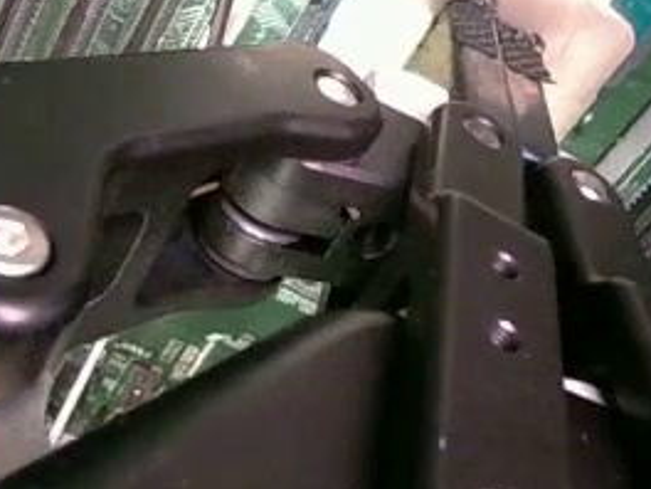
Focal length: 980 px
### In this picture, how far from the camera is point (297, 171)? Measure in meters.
About 0.106 m from the camera.

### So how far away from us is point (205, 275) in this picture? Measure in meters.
0.111 m from the camera.

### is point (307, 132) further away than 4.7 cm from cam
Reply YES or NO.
YES.

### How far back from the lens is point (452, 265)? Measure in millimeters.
Close to 87 mm.

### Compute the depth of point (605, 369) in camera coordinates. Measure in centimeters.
Close to 9.6 cm.

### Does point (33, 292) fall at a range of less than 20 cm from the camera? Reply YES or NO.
YES.

